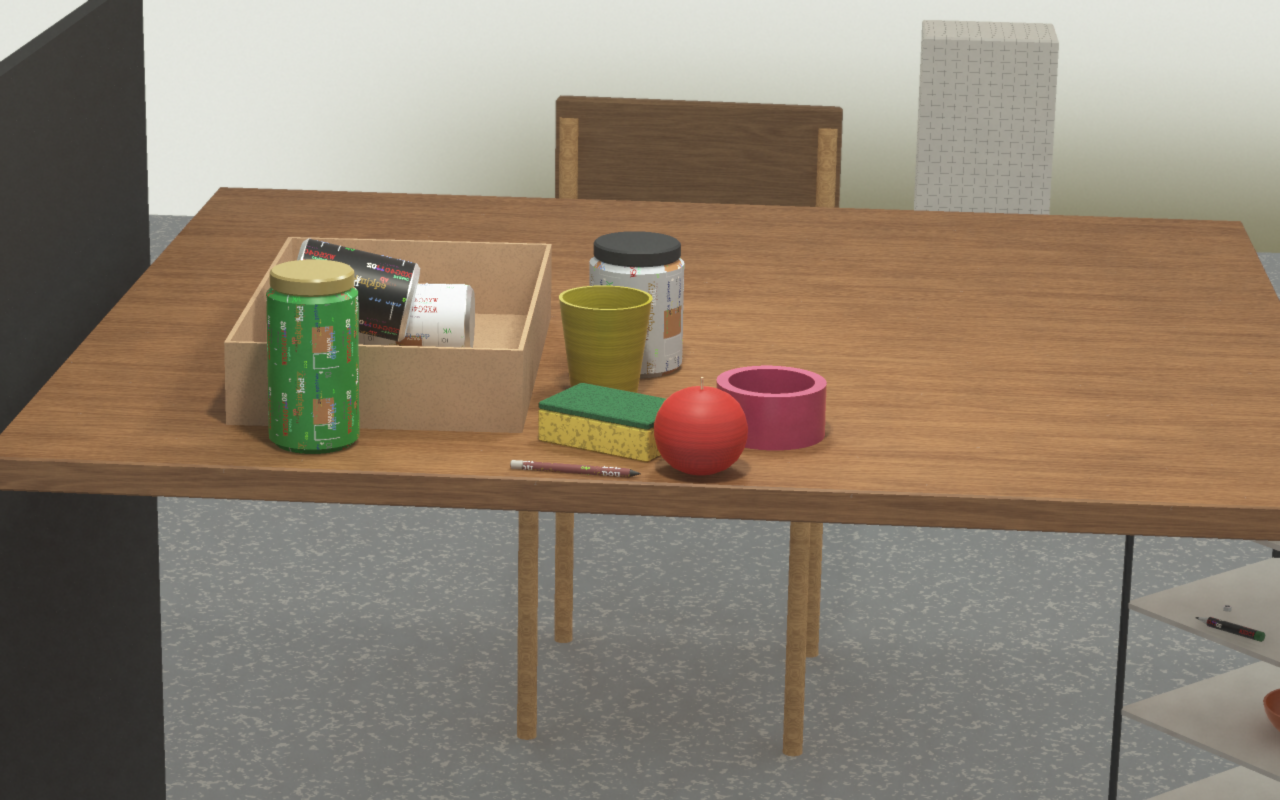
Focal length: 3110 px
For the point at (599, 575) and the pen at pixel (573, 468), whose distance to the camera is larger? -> Of the point at (599, 575) and the pen at pixel (573, 468), the more remote from the camera is the point at (599, 575).
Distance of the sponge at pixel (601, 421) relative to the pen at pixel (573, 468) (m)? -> Going straight from the pen at pixel (573, 468) to the sponge at pixel (601, 421) covers 0.07 m.
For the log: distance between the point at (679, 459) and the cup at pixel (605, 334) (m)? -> Measured point to point, the point at (679, 459) and the cup at pixel (605, 334) are 0.22 m apart.
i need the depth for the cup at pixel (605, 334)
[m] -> Along the camera's viewing axis, the cup at pixel (605, 334) is 2.77 m out.
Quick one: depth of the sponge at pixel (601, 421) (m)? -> Relative to the camera, the sponge at pixel (601, 421) sits at a depth of 2.65 m.
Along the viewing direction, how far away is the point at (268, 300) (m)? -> The depth of the point at (268, 300) is 2.62 m.
